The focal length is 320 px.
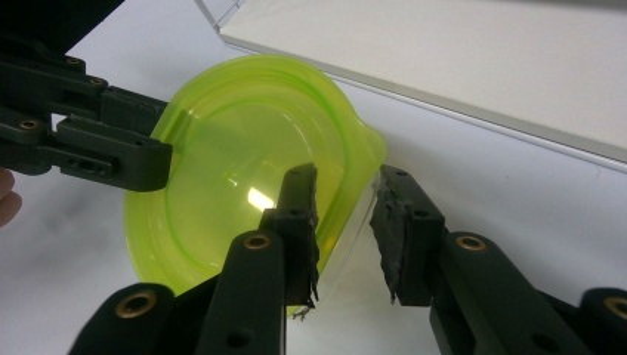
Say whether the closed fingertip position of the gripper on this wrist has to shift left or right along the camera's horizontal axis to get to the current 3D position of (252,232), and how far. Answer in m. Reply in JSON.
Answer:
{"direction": "left", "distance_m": 0.023}

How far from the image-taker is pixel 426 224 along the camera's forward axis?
76 mm

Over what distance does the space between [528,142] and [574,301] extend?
7.4 cm

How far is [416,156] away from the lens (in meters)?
0.17

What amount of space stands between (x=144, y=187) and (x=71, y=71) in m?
0.09

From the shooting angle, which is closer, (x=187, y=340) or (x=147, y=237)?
(x=187, y=340)

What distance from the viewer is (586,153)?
0.476 feet

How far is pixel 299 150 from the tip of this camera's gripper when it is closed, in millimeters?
26

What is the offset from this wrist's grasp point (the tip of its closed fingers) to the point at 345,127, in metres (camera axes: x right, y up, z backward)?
(0.002, 0.024, 0.000)

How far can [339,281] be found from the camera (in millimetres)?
155

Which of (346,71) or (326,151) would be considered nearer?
(326,151)

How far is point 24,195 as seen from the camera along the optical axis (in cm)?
26.7

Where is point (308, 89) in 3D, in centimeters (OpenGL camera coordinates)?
(-0.2, 3.5, -12.7)

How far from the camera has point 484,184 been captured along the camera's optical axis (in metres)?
0.16

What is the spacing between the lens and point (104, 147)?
4.11 inches

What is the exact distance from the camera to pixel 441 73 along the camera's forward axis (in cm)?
17.8

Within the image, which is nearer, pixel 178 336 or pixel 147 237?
pixel 178 336

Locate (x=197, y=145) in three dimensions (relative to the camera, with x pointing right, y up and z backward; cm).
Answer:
(-5.1, 1.4, -14.2)

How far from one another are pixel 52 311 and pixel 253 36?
0.23 m

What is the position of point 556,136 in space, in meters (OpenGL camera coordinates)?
(0.112, 0.019, -0.147)

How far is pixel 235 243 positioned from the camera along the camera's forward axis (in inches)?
2.84

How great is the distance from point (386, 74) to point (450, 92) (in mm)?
39

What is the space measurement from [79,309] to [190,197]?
0.13 m

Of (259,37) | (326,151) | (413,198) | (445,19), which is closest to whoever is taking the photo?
(413,198)

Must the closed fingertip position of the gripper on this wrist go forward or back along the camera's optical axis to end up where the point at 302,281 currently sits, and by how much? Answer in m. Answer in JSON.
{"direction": "back", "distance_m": 0.034}

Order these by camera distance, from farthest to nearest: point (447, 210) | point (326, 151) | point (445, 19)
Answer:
1. point (445, 19)
2. point (447, 210)
3. point (326, 151)

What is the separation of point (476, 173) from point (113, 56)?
0.36 meters
